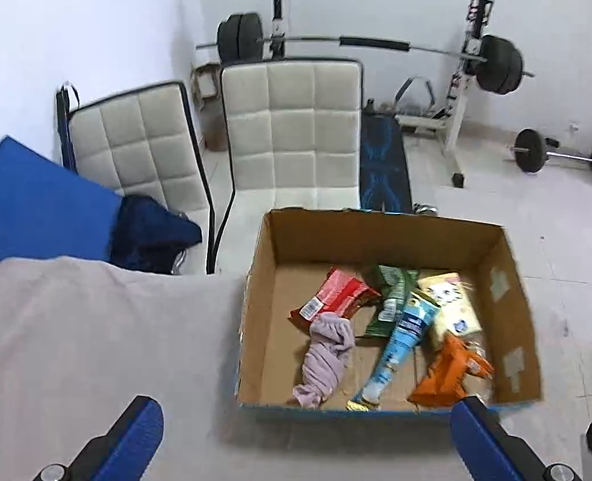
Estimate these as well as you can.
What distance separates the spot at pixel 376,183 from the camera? 1.54 metres
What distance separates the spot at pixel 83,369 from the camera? 0.44 metres
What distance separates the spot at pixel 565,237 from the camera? 1.52 metres
